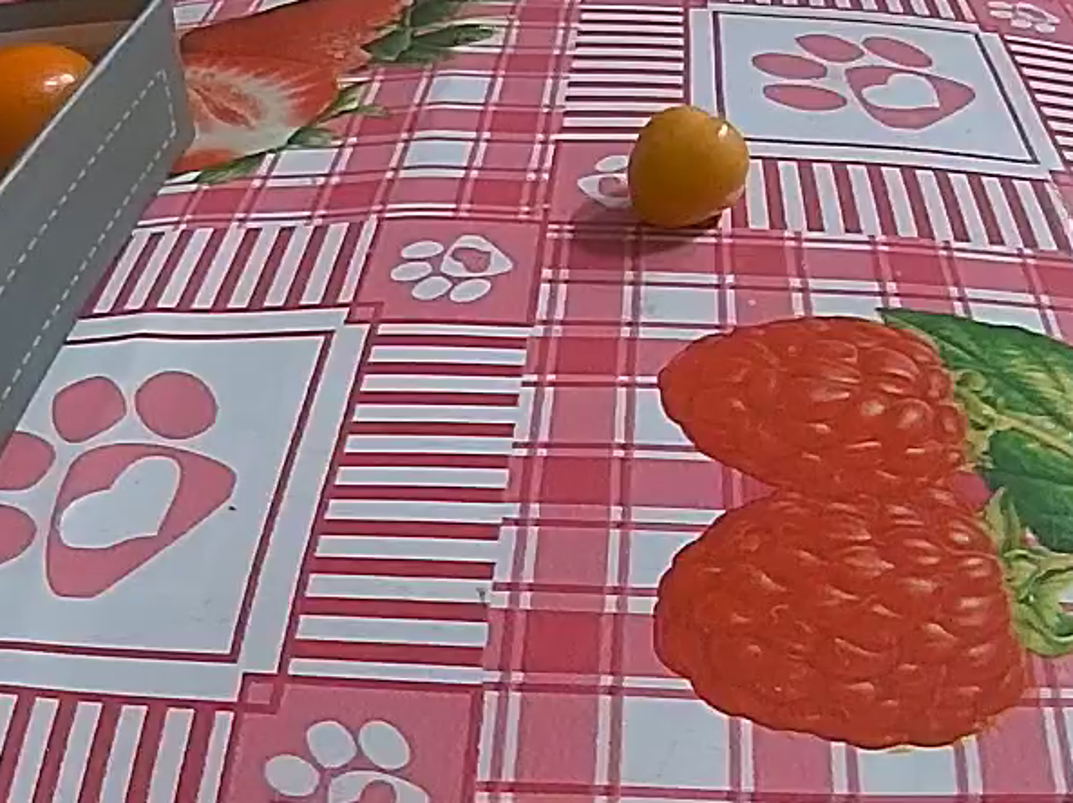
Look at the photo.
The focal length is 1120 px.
Suppose wrapping paper unrolled sideways across the frame reached the smaller orange fruit at (8, 94) first and the yellow-orange tomato at (692, 160) second. Which edge, right or left, did it start at?
Answer:
left
Scanning the image like a line of English text, which would you come to first, the yellow-orange tomato at (692, 160) or the smaller orange fruit at (8, 94)?
Answer:
the smaller orange fruit
